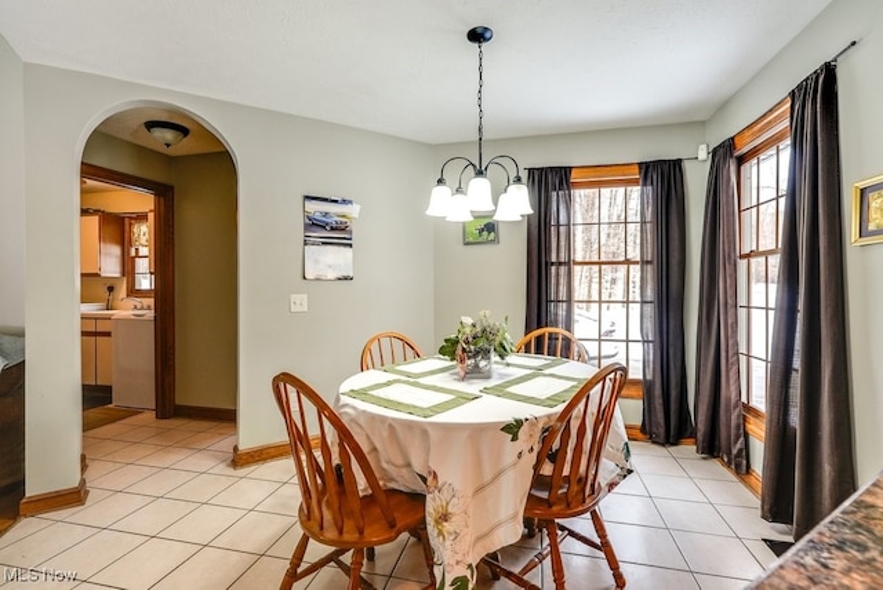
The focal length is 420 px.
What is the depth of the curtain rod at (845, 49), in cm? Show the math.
Opposite edges: (830, 62), (857, 39)
Real size ≈ 15.2 cm
Apparent size = √((857 - 830)² + (62 - 39)²) = 35 px
Distance from the camera = focal length · real size / apparent size = 420 · 15.2 / 35 = 182.4 cm
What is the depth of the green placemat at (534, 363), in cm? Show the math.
Opposite edges: (508, 357), (564, 363)
Real size ≈ 32.9 cm
Apparent size = √((564 - 508)² + (363 - 357)²) = 56 px
Distance from the camera = focal length · real size / apparent size = 420 · 32.9 / 56 = 246.8 cm
